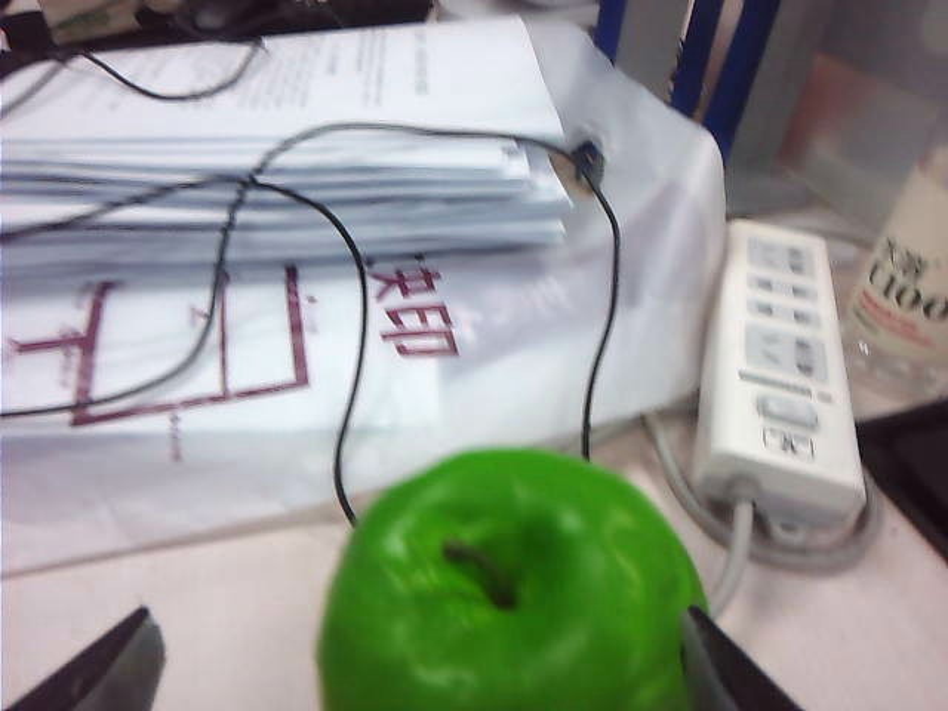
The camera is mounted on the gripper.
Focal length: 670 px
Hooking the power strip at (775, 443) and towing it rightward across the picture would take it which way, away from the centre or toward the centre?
away from the centre
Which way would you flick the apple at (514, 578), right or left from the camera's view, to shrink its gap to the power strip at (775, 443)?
right
